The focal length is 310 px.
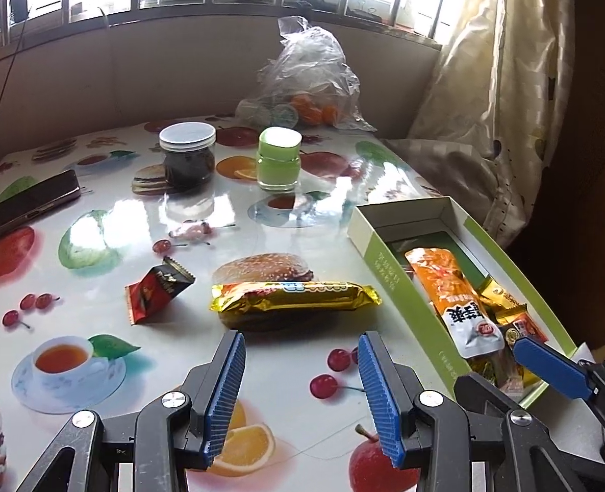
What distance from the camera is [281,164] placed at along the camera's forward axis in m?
0.355

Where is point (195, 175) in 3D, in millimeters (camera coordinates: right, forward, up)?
(-130, 362, 87)

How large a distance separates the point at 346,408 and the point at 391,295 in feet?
0.374

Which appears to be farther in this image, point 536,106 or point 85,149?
point 536,106

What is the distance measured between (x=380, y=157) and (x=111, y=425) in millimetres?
498

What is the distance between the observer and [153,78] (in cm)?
48.1

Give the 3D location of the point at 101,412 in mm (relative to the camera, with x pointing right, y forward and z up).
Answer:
(-138, 161, -112)

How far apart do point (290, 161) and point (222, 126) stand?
8.90 inches

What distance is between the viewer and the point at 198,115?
0.560m

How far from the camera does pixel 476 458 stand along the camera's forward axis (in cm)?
6.0

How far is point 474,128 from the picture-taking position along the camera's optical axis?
2.195 ft

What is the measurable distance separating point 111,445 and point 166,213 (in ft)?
0.963

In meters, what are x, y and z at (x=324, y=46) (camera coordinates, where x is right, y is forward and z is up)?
(0.036, 0.431, 0.321)

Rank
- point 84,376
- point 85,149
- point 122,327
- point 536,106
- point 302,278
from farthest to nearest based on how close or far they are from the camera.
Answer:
point 536,106, point 85,149, point 302,278, point 122,327, point 84,376

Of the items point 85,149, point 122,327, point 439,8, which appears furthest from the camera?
point 439,8

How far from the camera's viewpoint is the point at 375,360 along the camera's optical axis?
0.317 ft

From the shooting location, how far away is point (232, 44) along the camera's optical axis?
0.502 m

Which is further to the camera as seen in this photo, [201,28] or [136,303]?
[201,28]

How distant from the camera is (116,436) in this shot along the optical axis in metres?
0.061

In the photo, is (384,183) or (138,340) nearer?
(138,340)

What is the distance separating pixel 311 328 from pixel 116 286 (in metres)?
0.174

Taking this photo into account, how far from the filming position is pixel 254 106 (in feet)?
1.635

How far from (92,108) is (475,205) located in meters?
0.833
